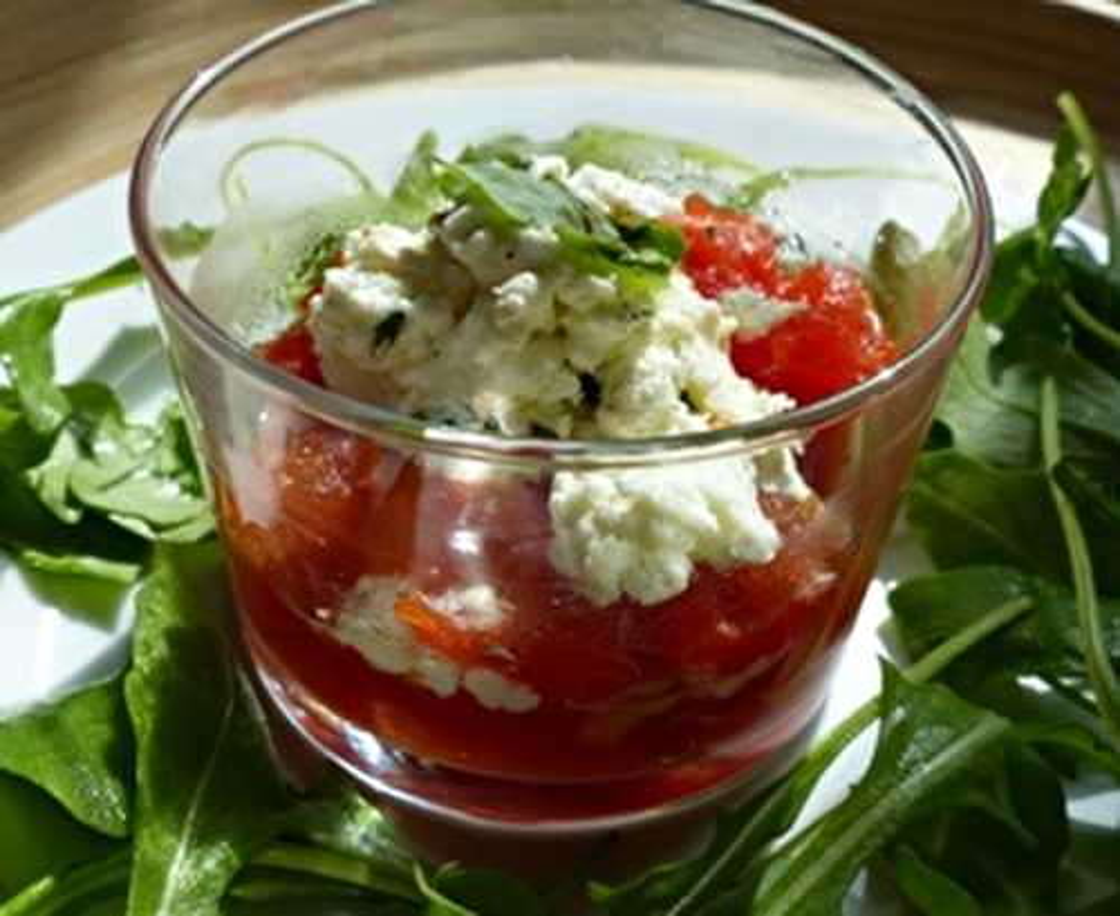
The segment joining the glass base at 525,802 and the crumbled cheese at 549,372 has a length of 46 millimetres.
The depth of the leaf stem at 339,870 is 294 millimetres.
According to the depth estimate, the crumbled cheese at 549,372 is 284 millimetres from the camera.
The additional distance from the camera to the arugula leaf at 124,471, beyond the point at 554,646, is 54 millimetres.
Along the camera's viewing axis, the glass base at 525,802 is 300 millimetres out.
